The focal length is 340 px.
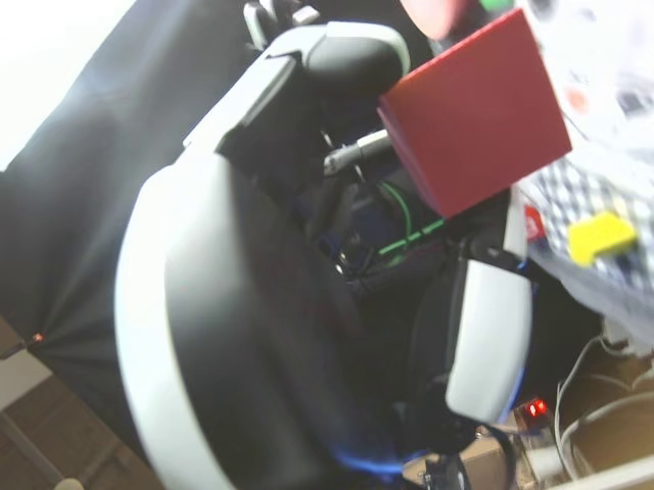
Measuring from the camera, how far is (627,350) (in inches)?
20.96

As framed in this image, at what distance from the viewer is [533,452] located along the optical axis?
55.6cm
